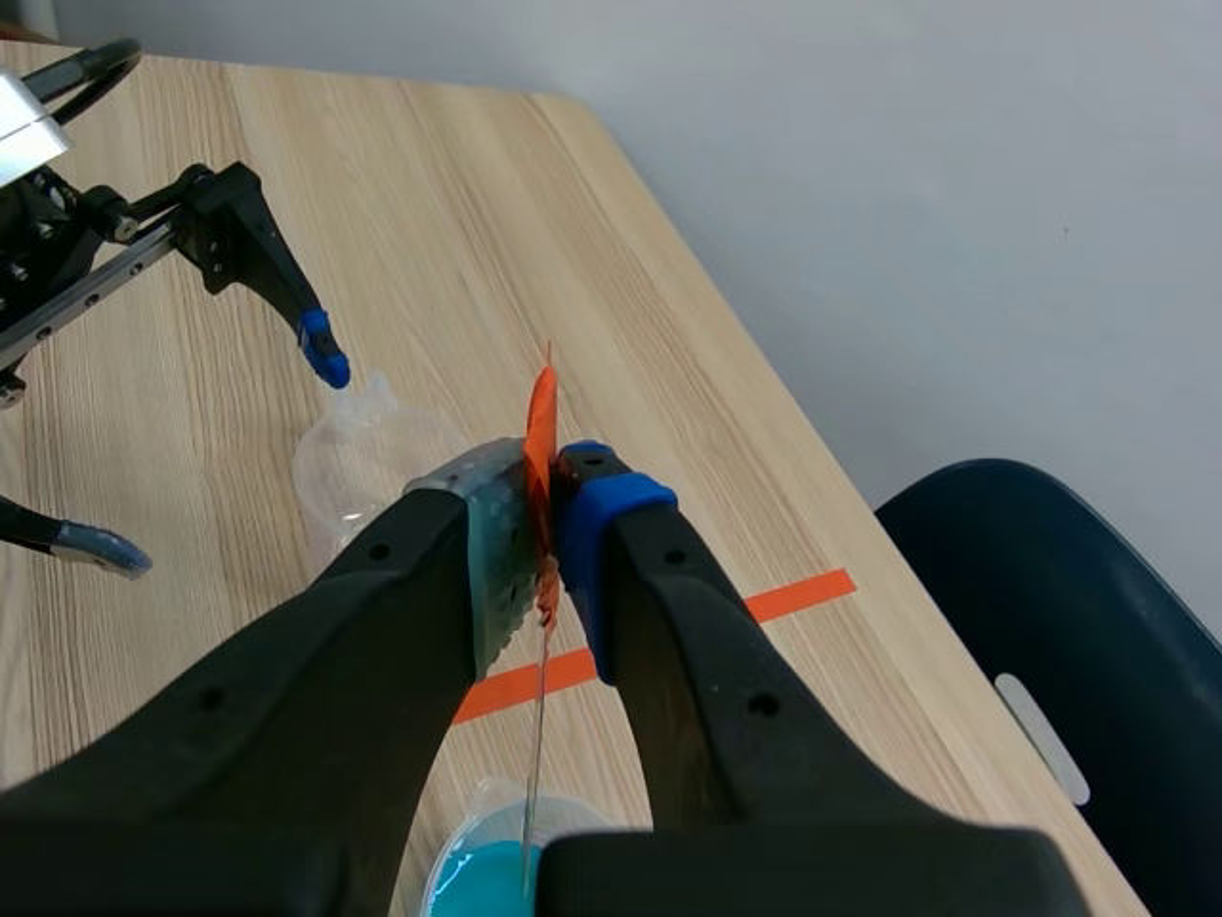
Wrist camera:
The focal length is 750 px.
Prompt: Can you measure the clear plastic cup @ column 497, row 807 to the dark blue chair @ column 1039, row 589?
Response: About 18.0 in.

